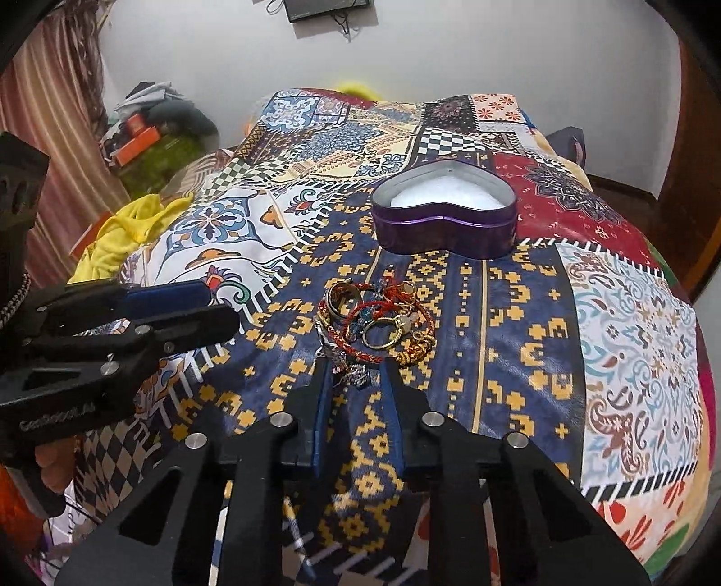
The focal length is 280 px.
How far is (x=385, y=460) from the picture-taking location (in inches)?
3.71

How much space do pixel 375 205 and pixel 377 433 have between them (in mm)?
133

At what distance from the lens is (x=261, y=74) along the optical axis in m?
1.107

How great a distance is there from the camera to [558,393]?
9.2cm

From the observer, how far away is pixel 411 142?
0.309 meters

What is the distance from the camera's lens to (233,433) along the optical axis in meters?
0.112

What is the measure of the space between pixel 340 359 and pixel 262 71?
1663 mm

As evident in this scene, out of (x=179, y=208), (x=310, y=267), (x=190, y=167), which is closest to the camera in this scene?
(x=310, y=267)

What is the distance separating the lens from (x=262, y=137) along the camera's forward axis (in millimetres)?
535

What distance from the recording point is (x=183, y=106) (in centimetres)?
115.2

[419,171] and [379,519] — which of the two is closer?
[379,519]

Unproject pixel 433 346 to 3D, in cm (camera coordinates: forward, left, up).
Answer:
(13.2, -4.1, -2.4)

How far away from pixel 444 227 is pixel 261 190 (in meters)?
0.232

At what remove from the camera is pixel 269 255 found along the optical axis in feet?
0.703

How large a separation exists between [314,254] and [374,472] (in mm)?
155

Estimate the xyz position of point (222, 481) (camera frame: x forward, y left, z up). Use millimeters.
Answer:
(62, 38, -54)

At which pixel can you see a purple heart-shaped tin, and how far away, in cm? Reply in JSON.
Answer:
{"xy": [444, 220], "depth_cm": 15.9}

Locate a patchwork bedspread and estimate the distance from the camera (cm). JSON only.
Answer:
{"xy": [518, 324], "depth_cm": 12.1}
